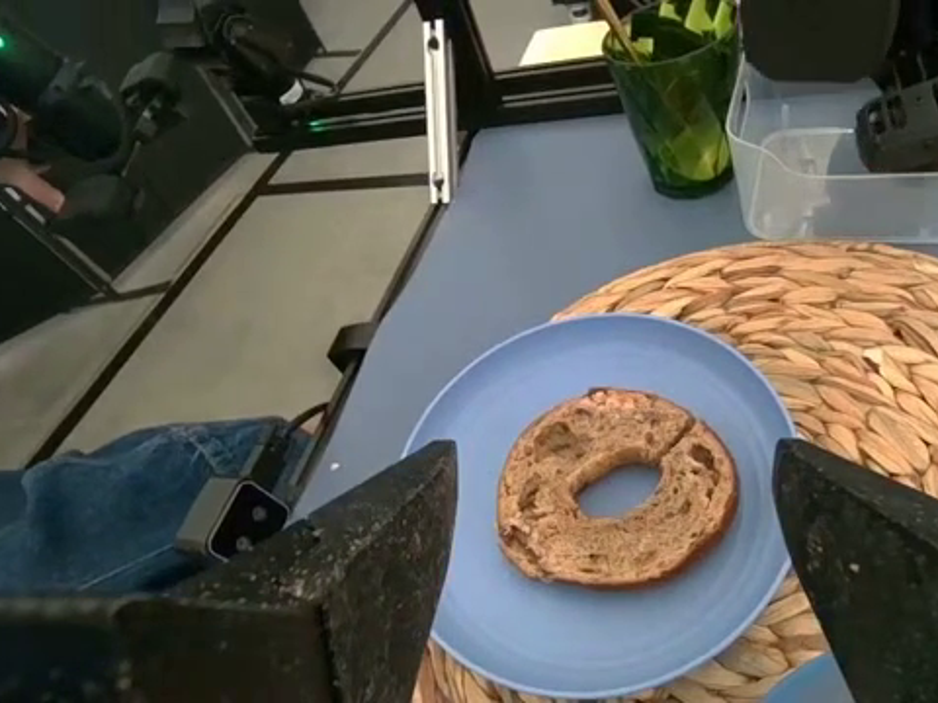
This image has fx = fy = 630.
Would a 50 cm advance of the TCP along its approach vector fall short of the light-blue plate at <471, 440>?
nope

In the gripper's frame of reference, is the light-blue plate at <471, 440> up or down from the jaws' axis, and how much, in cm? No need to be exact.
11 cm down

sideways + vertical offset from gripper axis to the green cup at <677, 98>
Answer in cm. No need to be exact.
7 cm right and 7 cm up

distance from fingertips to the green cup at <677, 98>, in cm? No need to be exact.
approximately 36 cm

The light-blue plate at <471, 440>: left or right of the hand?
left

